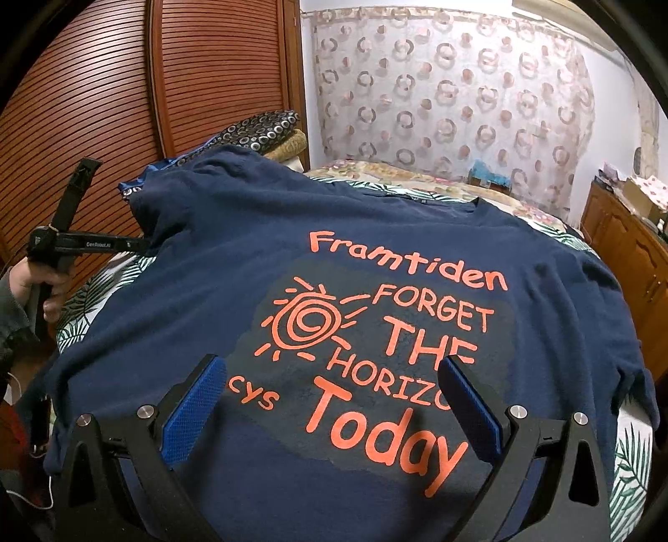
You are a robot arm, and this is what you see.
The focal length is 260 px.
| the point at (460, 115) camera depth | 59.6 in. |
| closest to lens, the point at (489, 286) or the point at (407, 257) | The point at (489, 286). |
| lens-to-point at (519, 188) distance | 60.8 in. |
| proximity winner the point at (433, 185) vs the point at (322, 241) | The point at (322, 241). |
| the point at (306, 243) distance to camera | 10.4 in. |
